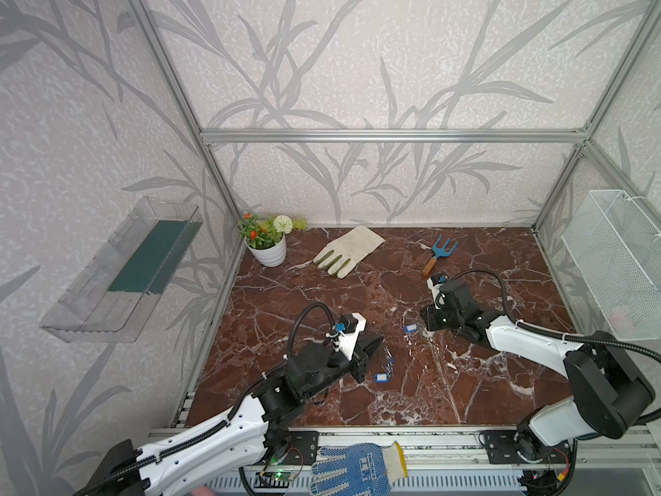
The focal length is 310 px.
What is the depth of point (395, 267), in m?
1.117
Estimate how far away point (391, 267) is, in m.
1.117
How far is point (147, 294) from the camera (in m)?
0.608
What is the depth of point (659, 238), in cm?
71.1
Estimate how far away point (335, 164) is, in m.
1.079
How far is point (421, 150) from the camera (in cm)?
104.3
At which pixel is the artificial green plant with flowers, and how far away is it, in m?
(260, 233), 1.008 m
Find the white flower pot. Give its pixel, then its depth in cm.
(273, 256), 105.8 cm
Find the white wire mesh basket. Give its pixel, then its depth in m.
(645, 287), 0.640 m
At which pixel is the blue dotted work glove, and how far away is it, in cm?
(373, 464), 72.5 cm
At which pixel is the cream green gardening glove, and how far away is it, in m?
(341, 257), 1.116 m
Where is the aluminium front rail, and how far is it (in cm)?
(439, 462), 74.1 cm
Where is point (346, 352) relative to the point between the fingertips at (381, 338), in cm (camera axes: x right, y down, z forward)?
-7.5, 1.0, -7.0
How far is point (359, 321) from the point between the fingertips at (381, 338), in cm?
12.3
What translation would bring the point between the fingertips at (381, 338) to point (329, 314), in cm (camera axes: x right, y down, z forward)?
-10.4, -7.8, -11.2
